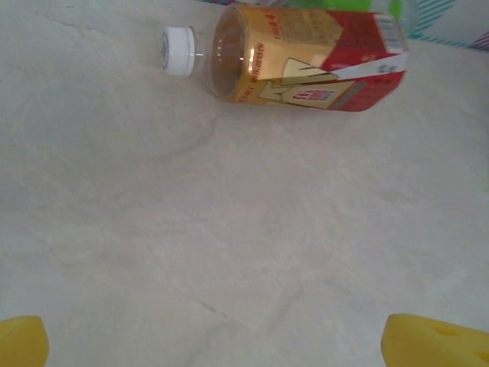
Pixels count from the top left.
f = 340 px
Between the white cap at (177, 38) and the bottle at (303, 57), which would min() with key set to pixel x return, the white cap at (177, 38) or the bottle at (303, 57)?
Answer: the white cap
Of the bottle at (303, 57) and the white cap at (177, 38), how many sit further right in the photo than the white cap at (177, 38): none or one?
Answer: one
